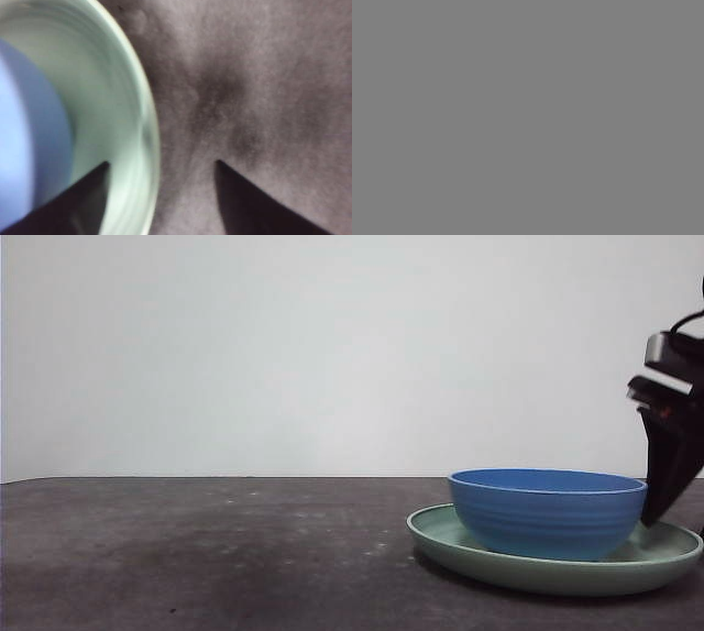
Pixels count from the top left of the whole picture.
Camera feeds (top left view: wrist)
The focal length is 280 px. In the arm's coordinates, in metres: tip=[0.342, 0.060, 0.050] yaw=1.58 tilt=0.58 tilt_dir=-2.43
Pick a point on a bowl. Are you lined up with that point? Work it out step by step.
Bowl: at (3, 141)
Spot straight below the gripper: (179, 162)
Gap right in the picture ≈ -0.112 m
Gap up in the picture ≈ 0.007 m
Picture right, in the arm's axes = (cos(yaw), sin(yaw)) = (cos(1.58), sin(1.58)) = (-0.009, 1.000)
Picture up, in the arm's axes = (-sin(yaw), cos(yaw)) = (-1.000, -0.009)
Move = gap right × picture right + gap up × picture up = -0.112 × (-0.009, 1.000) + 0.007 × (-1.000, -0.009) = (-0.006, -0.112) m
New position = tip + move = (0.342, 0.060) + (-0.006, -0.112) = (0.336, -0.052) m
Length of the move = √((-0.006)² + (-0.112)²) = 0.112 m
Lined up (within 0.02 m)? 0.112 ≥ 0.02, so no
